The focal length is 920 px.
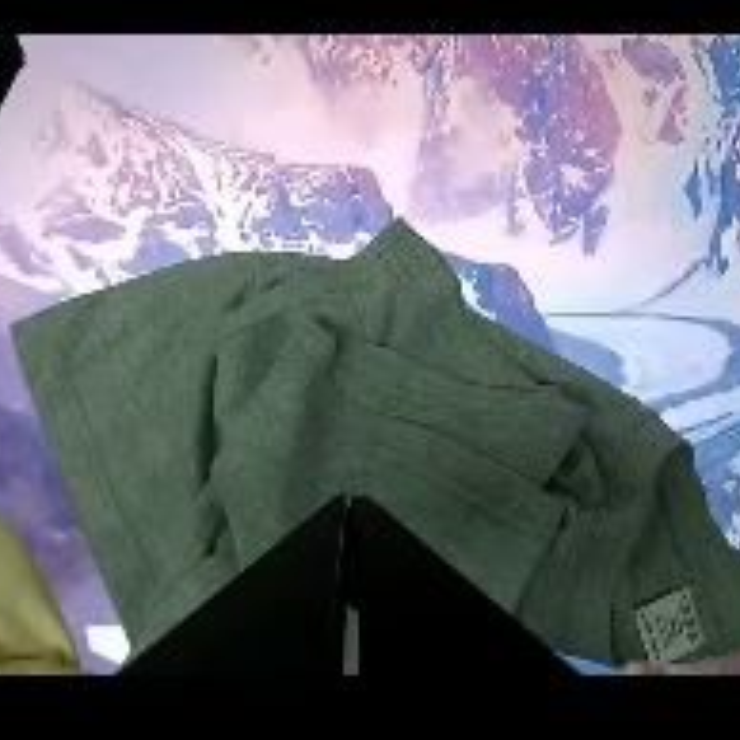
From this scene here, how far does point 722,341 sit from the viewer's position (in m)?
0.502

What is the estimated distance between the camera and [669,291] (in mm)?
505

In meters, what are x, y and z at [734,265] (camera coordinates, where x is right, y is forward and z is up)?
(0.199, 0.508, 0.057)

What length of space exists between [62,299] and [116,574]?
152mm

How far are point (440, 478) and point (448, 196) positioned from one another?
0.535 ft

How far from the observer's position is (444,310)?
18.98 inches

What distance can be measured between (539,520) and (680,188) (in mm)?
211

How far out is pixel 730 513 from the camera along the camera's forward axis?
485 millimetres

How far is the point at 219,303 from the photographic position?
0.491 m

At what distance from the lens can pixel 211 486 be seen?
1.520ft

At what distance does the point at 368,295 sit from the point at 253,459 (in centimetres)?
10.8

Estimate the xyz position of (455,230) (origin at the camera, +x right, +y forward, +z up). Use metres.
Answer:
(0.047, 0.510, 0.077)

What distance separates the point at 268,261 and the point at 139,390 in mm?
99

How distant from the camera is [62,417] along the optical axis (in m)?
0.485

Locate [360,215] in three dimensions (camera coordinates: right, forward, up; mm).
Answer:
(-5, 508, 86)

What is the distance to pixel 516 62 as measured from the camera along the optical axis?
0.527 meters

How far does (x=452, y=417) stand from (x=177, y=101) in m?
0.239

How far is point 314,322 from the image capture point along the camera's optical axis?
46.5 centimetres
